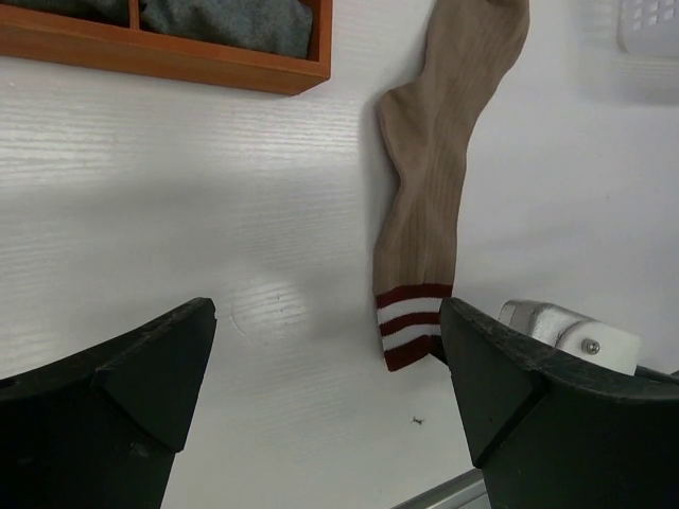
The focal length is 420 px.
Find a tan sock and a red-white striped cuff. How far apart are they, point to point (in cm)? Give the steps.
Tan sock: at (430, 113), depth ≈ 28.6 cm
Red-white striped cuff: at (408, 308), depth ≈ 30.6 cm
Difference in the image plane ≈ 13.7 cm
Depth difference = 30.6 − 28.6 = 2.0 cm
Distance = √(difference in the image plane² + depth difference²) = √(13.7² + 2.0²) = 13.8 cm
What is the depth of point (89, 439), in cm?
7.6
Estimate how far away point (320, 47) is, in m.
0.203
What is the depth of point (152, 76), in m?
0.211
